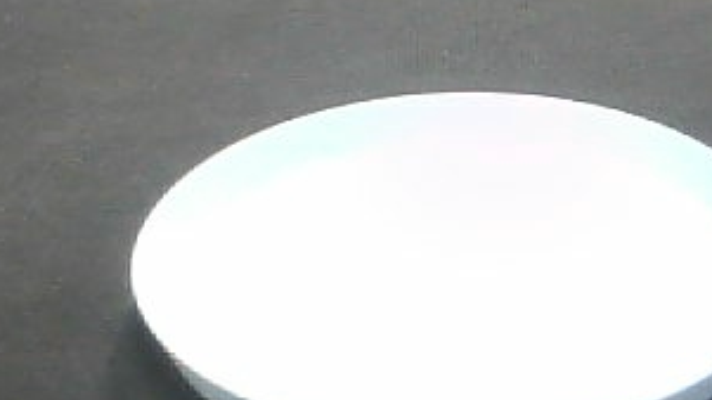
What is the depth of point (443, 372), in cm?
30.1
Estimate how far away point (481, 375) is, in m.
0.299
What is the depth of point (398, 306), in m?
0.328
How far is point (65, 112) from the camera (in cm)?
47.2
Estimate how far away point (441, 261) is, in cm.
35.0
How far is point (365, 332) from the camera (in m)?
0.315
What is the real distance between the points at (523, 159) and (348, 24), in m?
0.173
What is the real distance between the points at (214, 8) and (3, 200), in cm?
20.3
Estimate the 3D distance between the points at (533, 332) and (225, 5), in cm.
32.7
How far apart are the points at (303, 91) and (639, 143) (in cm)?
15.6
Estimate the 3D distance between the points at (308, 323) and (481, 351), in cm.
5.0
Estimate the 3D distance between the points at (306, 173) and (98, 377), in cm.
11.1
